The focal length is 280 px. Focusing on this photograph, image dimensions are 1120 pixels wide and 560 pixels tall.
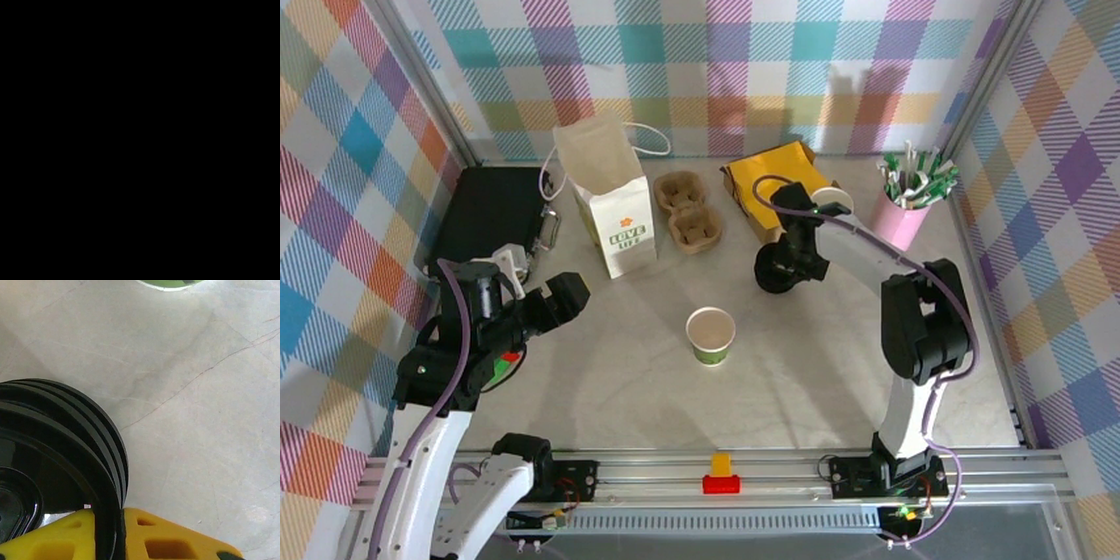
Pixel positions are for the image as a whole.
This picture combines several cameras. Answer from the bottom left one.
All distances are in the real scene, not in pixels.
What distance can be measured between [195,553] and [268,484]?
109 mm

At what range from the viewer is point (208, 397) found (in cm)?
15.0

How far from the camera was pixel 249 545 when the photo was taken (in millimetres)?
164

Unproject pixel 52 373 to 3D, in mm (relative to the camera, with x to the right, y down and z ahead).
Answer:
(-47, -25, 144)

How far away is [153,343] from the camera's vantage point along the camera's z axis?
0.475 feet

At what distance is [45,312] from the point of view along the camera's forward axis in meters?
0.139

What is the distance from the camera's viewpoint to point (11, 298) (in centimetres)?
13.7

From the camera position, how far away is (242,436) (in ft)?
0.506

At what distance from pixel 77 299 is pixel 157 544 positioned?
0.397 feet

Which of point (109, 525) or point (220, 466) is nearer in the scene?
point (109, 525)

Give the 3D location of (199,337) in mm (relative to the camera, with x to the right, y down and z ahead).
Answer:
(30, -42, 145)

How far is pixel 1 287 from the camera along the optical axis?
13.6cm

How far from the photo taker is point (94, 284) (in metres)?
0.139

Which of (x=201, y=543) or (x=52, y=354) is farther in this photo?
(x=52, y=354)

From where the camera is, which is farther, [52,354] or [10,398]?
[52,354]

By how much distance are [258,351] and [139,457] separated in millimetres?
82

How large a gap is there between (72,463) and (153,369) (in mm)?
85
